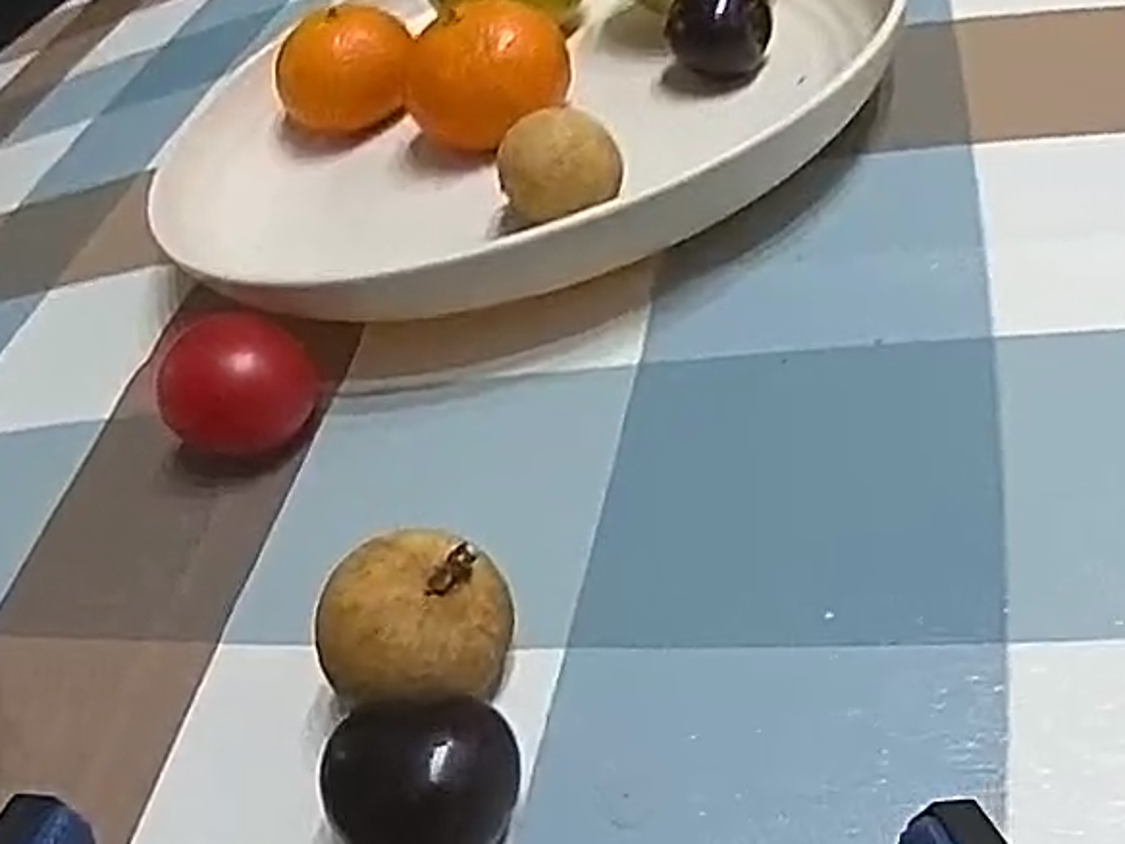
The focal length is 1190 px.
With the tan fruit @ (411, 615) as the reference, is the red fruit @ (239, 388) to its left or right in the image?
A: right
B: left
B
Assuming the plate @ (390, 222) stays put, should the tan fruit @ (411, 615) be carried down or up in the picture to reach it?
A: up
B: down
A
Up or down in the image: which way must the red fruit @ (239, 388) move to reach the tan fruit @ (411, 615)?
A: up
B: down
B
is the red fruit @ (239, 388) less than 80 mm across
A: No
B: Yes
B
